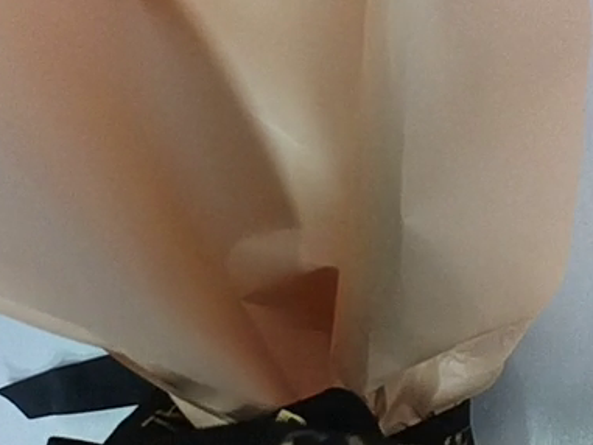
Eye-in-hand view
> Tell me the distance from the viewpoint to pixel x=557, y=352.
~0.119 m
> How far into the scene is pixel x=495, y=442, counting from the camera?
~0.129 m
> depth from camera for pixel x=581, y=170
~0.110 m
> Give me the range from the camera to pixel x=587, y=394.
~0.114 m
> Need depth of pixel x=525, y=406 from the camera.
~0.124 m
